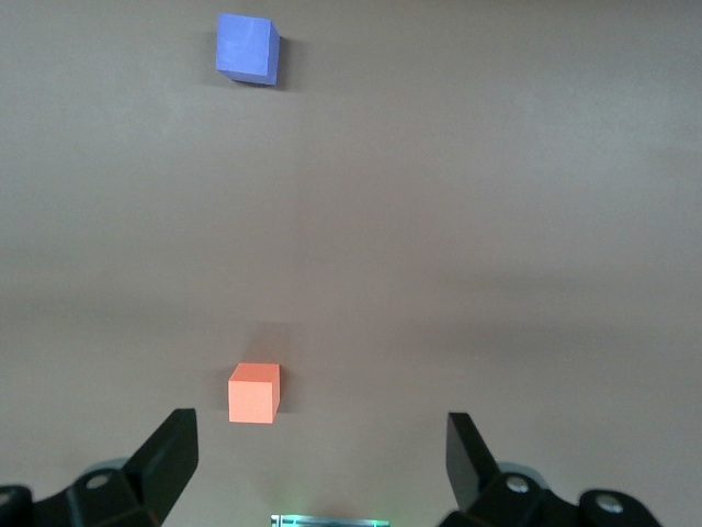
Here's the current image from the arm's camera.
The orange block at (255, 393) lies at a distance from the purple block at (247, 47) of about 43.6 centimeters.
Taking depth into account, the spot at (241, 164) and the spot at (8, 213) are 33.3 centimeters apart.
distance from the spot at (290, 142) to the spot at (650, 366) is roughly 62.7 centimeters
